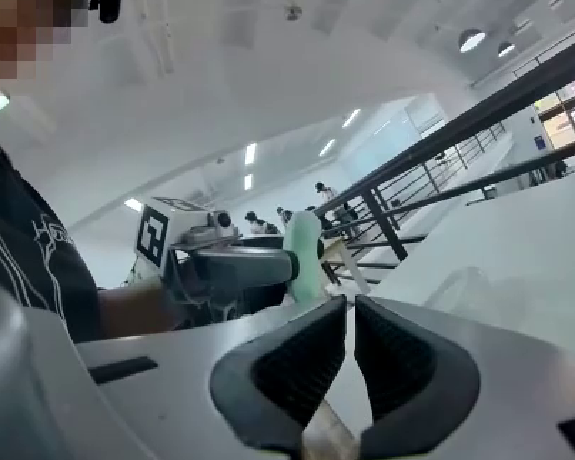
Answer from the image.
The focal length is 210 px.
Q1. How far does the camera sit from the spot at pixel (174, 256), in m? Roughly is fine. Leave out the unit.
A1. 0.21

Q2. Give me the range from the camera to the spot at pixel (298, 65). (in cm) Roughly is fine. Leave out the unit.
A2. 270

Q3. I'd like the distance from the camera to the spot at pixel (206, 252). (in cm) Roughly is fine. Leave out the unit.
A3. 21

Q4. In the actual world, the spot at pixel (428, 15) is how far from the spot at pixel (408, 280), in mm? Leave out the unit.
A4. 5213

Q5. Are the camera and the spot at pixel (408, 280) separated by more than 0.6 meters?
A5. No.

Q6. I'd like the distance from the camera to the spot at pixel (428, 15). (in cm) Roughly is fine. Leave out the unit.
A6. 229

